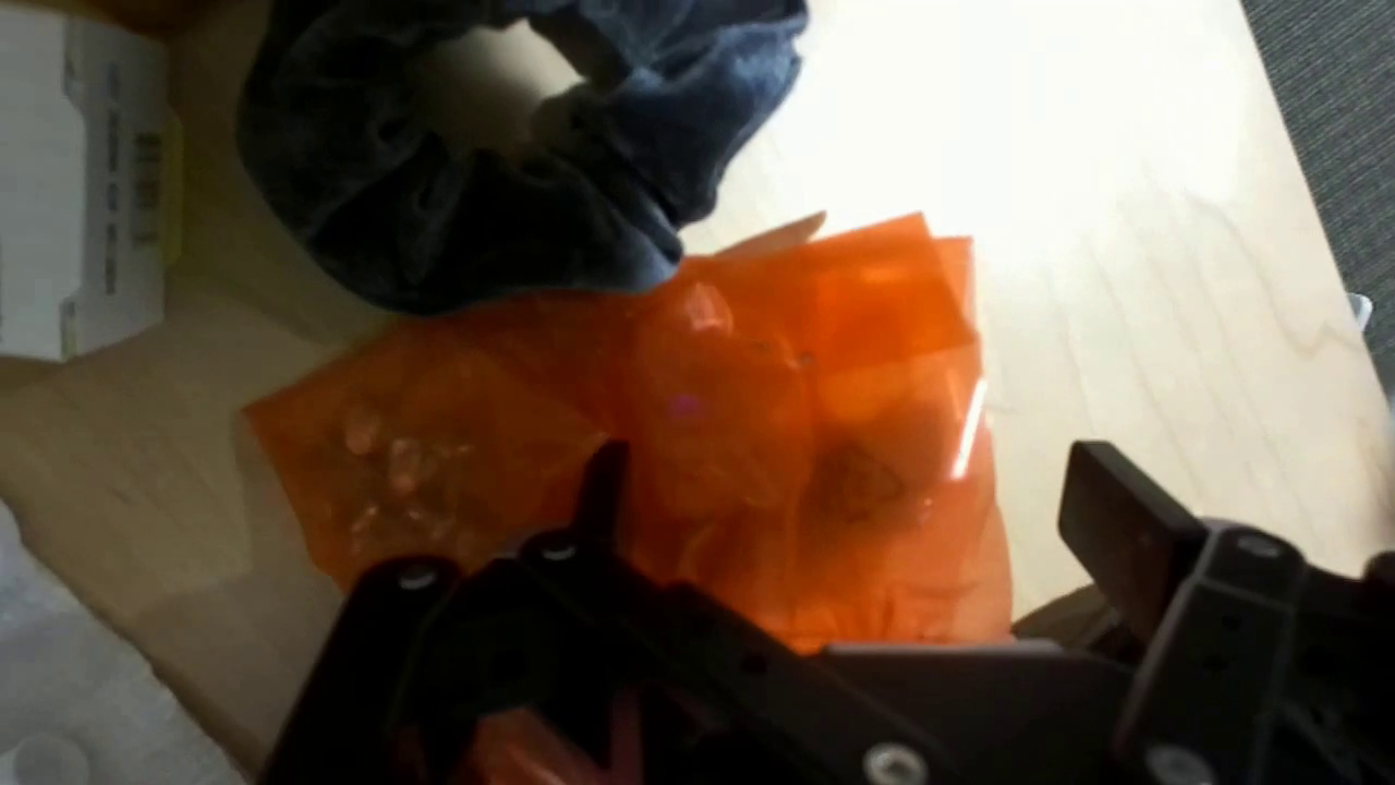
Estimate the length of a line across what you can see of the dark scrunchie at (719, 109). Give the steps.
Real size ~ 8.4 cm
Opposite edges: (241, 158), (732, 158)
Size in pixels = 732 - 241 = 491 px
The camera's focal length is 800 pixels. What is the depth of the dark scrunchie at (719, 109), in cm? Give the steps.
Distance from the camera = focal length * real size / size in pixels = 800 * 8.4 / 491 = 13.7 cm
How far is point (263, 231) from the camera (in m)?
0.154
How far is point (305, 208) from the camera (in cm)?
13.7
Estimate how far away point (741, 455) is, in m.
0.165
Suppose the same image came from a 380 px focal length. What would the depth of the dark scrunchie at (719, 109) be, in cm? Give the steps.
Distance from the camera = focal length * real size / size in pixels = 380 * 8.4 / 491 = 6.5 cm
